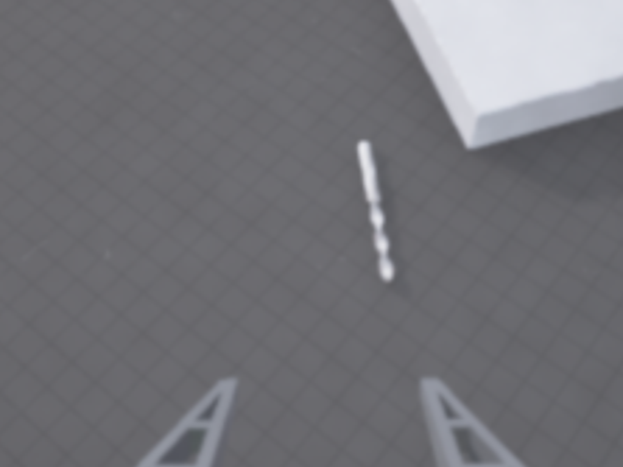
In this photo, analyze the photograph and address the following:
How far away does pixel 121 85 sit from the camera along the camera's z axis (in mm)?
314

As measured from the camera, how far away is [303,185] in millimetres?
285

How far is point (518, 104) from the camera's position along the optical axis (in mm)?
276

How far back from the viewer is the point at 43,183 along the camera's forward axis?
0.289 m

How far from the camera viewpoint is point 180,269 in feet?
0.879

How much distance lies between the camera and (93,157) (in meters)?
0.295

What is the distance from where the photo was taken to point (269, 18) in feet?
1.087
